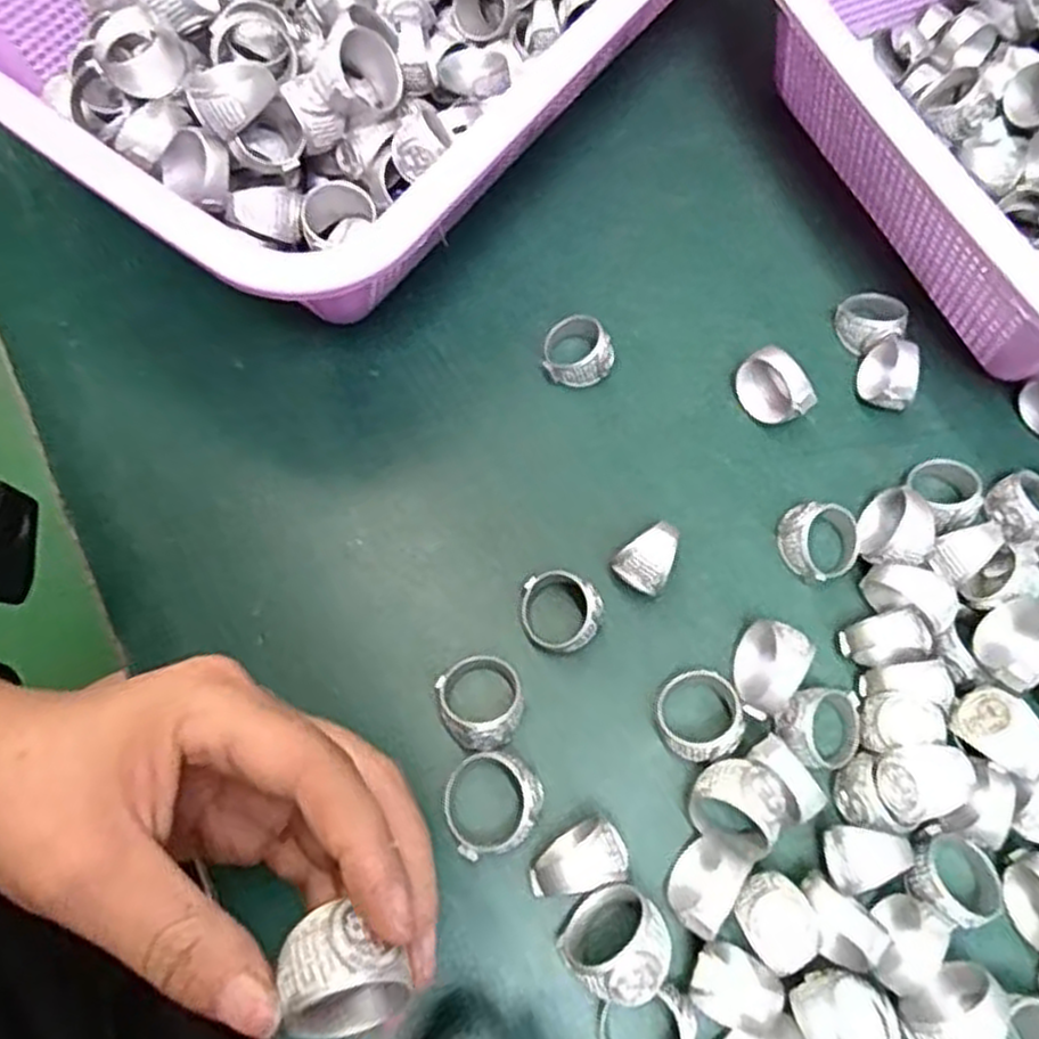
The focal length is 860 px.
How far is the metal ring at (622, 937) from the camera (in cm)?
23.9
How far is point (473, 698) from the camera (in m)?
0.261
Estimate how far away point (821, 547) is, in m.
0.286
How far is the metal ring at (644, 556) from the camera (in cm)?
28.6
